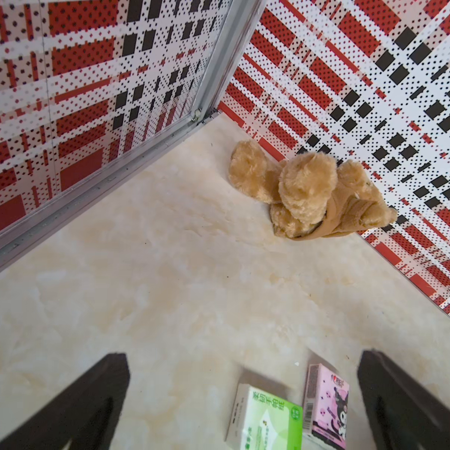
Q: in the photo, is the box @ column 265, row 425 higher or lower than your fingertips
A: lower
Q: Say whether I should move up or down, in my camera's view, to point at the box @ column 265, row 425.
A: down
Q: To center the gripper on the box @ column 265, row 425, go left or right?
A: right
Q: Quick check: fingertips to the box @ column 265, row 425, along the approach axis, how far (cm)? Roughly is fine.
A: 8
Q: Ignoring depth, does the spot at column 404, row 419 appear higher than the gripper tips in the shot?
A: no
